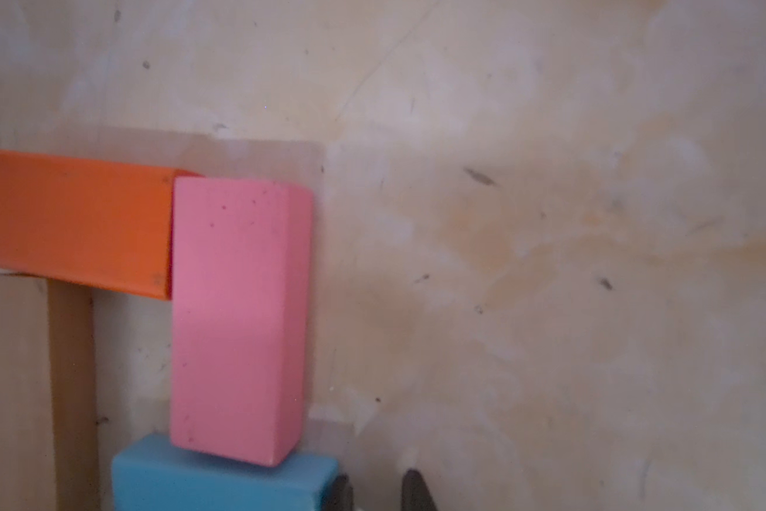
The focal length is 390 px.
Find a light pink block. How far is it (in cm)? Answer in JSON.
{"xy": [242, 222], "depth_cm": 8.7}
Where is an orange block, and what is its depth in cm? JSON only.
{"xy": [74, 218], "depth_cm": 9.8}
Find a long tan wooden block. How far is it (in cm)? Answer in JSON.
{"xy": [38, 340], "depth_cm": 10.6}
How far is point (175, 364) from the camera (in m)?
0.094
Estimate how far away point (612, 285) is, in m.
0.084
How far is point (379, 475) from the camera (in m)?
0.099
